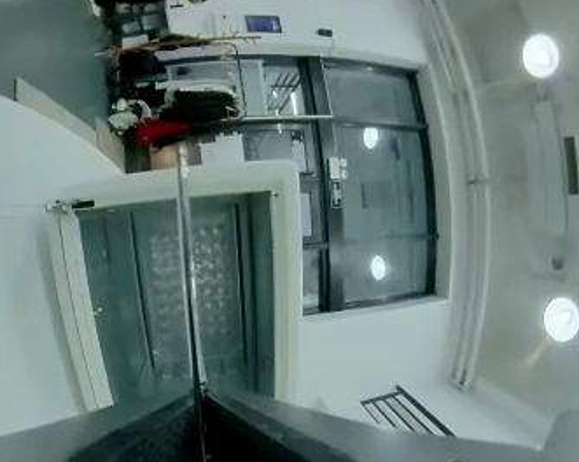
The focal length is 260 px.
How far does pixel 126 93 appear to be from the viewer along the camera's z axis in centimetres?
245.8

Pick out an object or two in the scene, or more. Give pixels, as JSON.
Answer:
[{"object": "thin metal wire rack", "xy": [188, 268]}]

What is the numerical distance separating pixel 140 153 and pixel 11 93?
2048 mm

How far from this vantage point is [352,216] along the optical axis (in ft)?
12.087

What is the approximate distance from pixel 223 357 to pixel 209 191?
362 millimetres

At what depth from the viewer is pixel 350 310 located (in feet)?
11.950

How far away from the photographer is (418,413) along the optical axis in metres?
3.122

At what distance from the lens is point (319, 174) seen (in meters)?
3.491

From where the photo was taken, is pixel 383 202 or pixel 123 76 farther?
pixel 383 202

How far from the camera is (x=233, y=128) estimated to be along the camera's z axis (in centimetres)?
314.6

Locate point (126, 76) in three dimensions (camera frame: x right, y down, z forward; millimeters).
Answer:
(-1755, -1927, 2529)

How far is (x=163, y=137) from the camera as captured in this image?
2538 mm

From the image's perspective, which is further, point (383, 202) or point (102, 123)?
point (383, 202)

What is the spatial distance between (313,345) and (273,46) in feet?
12.230

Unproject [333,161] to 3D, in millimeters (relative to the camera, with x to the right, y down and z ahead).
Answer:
(562, -861, 3452)

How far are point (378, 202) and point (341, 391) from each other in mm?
2624

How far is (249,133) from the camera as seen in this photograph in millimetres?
3218
